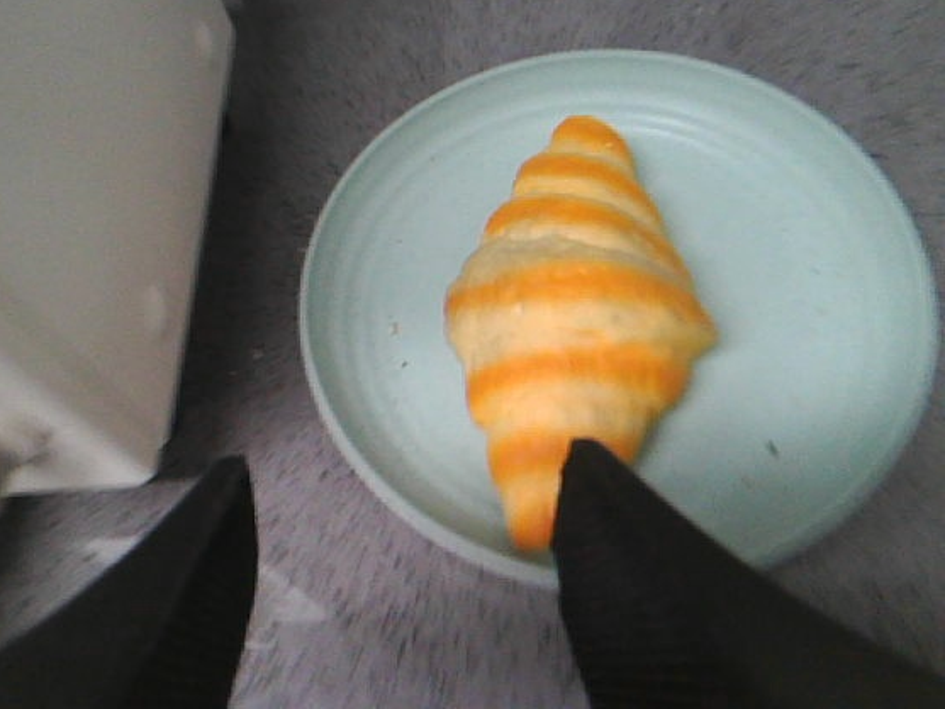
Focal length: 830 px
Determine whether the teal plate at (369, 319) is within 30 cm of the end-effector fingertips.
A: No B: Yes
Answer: B
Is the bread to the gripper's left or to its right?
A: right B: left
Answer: A
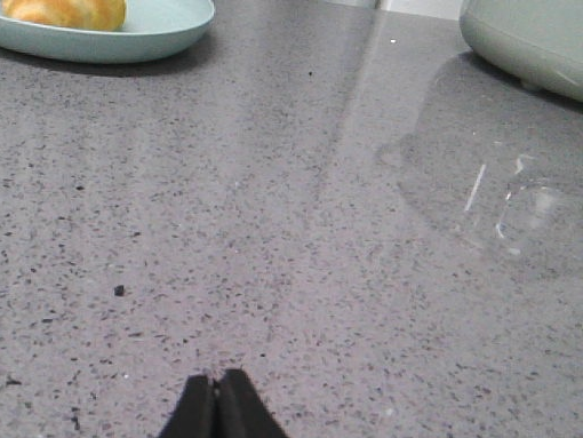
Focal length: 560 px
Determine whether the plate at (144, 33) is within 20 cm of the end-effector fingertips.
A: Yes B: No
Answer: B
